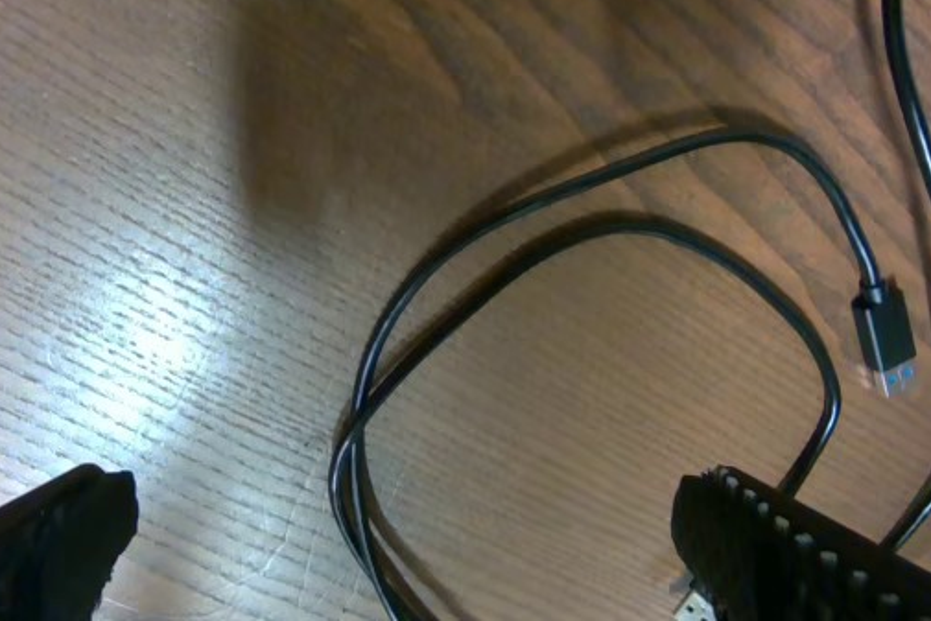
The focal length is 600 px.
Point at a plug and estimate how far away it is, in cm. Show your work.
Pixel: (876, 306)
Endpoints: (862, 345), (912, 332)
Apparent size = sqrt((912 - 862)^2 + (345 - 332)^2) = 52 px
Physical size: about 1.7 cm
Distance = focal length * physical size / apparent size = 600 * 1.7 / 52 = 19.6 cm
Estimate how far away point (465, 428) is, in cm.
19.6
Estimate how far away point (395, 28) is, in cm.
15.7
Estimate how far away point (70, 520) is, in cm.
8.2
